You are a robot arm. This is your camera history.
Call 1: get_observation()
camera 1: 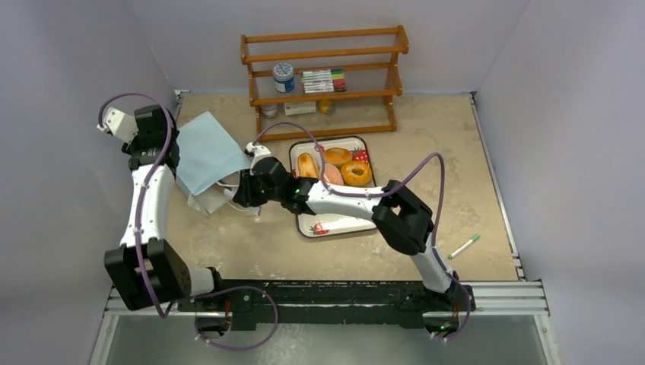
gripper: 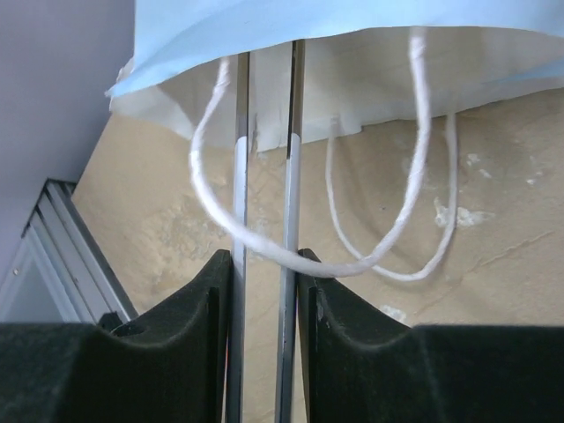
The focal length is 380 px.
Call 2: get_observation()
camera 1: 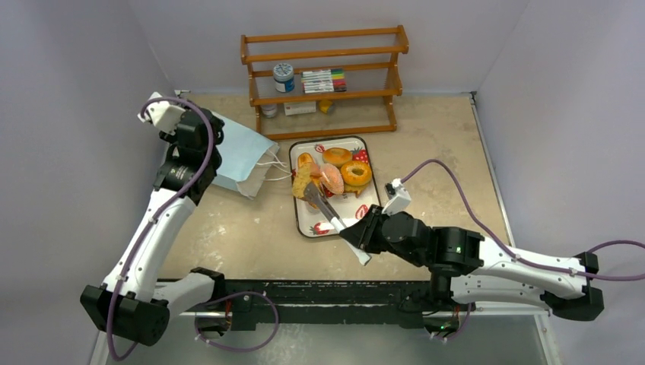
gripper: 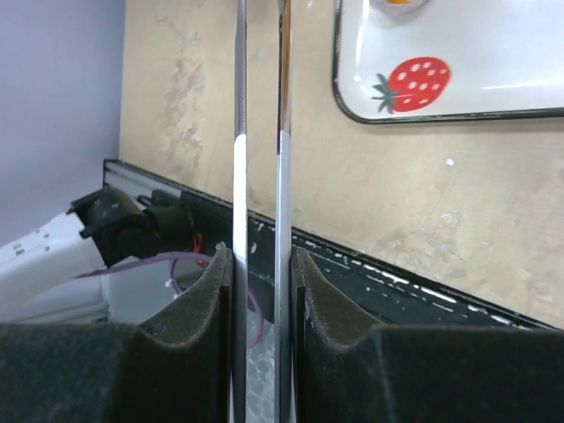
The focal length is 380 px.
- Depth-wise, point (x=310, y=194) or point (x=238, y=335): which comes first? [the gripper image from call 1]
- Point (x=238, y=335), I think.
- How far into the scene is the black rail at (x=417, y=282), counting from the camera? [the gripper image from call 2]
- That's 326 mm.
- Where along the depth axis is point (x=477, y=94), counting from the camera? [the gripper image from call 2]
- I'd say 281 mm.
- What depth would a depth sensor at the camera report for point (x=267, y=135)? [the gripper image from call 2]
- The camera is 432 mm from point (x=267, y=135).
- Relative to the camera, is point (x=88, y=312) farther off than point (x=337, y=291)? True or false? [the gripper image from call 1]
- True
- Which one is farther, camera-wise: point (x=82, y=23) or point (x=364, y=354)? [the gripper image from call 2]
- The farther one is point (x=82, y=23).
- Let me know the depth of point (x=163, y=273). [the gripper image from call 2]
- I'd say 603 mm.
